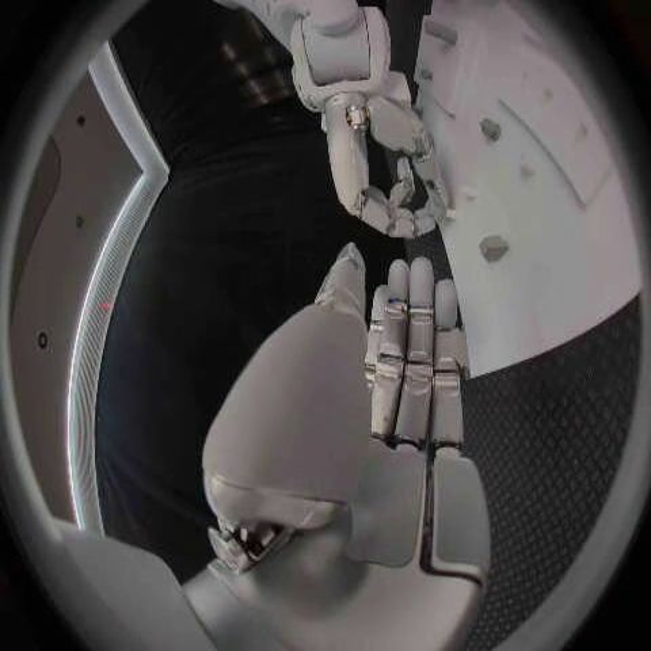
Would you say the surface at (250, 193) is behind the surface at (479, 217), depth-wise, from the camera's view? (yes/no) Yes.
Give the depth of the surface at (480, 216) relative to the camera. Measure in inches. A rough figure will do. 5 in.
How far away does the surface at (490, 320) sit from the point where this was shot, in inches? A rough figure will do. 5 in.
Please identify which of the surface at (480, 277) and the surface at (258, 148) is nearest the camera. The surface at (480, 277).
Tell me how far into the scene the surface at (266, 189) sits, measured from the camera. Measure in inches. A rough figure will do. 37 in.
